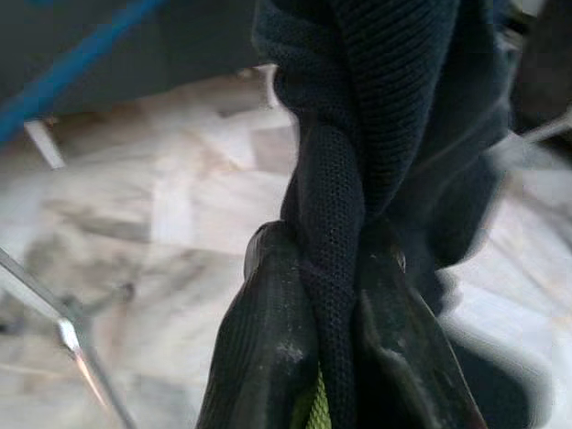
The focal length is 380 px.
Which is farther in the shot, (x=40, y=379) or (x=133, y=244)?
(x=133, y=244)

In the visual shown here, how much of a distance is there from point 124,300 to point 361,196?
87.4 centimetres

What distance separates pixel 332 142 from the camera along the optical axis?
6.9cm

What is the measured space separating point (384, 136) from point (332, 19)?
0.075 ft

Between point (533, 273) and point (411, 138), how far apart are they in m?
1.020

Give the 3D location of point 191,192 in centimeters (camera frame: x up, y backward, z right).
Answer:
(6.1, -104.3, -26.5)

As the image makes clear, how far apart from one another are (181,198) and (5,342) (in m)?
0.499

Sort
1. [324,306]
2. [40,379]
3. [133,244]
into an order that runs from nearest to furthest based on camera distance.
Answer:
[324,306] < [40,379] < [133,244]

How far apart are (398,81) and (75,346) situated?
534 mm

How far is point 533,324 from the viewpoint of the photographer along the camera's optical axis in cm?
81.5

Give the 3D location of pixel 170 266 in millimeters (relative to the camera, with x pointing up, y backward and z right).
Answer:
(-124, -887, -276)

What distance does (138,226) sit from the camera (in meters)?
0.962

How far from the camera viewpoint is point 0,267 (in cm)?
37.4

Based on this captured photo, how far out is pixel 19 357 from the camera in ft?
2.540

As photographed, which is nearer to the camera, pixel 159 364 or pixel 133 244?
pixel 159 364

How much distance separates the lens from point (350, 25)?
0.060 m

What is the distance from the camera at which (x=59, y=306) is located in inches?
18.04

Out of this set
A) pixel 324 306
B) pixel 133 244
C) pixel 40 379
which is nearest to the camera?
pixel 324 306

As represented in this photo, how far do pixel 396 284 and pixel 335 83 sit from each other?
3.8 centimetres

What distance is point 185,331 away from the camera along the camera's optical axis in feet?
2.601

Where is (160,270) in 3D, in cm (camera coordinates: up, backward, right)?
(-13.3, -88.0, -29.6)

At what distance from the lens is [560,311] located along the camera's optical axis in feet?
2.737

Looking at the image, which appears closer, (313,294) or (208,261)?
(313,294)
